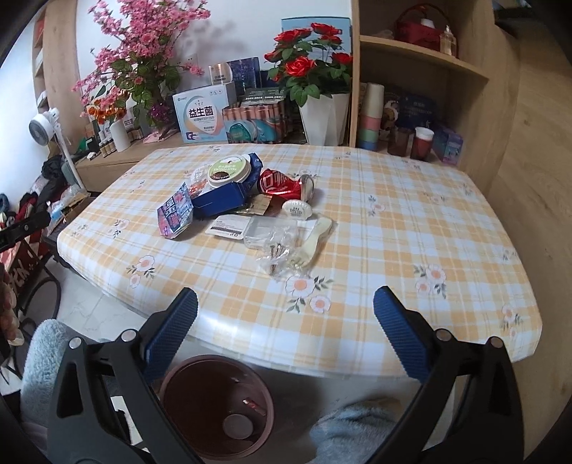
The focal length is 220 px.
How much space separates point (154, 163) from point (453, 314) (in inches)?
35.56

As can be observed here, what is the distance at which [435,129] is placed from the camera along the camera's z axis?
25.83 inches

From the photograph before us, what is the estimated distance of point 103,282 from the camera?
305 millimetres

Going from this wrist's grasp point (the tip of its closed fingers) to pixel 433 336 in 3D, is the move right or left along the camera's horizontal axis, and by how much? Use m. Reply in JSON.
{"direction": "right", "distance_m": 0.055}

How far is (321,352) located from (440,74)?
3.386ft

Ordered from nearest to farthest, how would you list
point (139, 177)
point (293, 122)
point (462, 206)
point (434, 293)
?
1. point (434, 293)
2. point (462, 206)
3. point (139, 177)
4. point (293, 122)

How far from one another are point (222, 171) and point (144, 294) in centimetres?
26.1

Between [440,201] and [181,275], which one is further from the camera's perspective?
[440,201]

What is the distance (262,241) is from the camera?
345 mm

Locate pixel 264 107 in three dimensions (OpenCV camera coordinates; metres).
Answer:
(-0.071, -0.379, 0.613)

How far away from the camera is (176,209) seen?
388mm

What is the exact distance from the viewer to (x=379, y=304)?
0.329 feet

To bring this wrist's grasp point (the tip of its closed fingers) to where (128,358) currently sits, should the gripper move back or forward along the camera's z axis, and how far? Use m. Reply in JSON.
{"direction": "back", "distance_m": 0.079}

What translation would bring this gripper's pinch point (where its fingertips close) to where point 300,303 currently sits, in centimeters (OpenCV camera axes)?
(1.7, 5.9, 14.2)

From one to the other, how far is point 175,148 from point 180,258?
2.000 ft

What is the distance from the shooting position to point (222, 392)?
51.1 cm

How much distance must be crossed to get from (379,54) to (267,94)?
19.36 inches

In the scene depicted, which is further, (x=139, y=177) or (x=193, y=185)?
(x=139, y=177)

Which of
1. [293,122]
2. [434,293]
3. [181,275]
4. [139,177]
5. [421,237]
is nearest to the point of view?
[434,293]

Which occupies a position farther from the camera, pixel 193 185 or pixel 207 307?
pixel 193 185

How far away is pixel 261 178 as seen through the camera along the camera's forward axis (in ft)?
1.325

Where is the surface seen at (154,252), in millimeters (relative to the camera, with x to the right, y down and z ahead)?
(-239, 44, 345)

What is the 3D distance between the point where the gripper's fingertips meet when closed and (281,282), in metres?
0.171

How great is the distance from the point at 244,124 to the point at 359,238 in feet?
1.818

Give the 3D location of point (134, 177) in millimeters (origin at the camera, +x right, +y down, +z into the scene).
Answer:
(-515, -174, 600)

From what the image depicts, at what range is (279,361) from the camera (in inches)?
8.82

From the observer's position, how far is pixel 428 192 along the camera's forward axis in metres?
0.443
